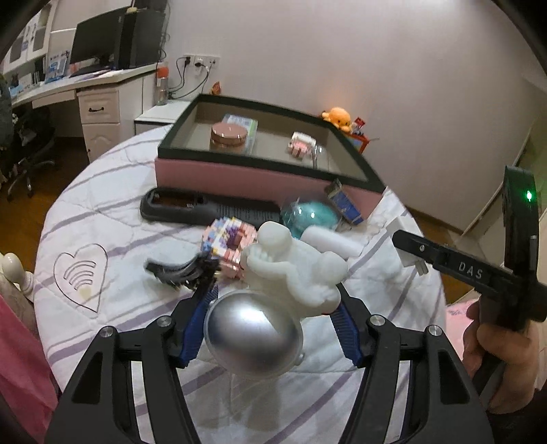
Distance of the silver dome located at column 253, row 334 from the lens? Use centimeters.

7.9

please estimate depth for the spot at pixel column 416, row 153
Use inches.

56.4

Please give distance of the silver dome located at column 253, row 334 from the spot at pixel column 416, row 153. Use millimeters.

1988

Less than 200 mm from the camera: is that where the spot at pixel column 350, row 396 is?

yes

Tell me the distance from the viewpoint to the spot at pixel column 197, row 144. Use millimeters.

298

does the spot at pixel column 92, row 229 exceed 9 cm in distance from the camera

yes

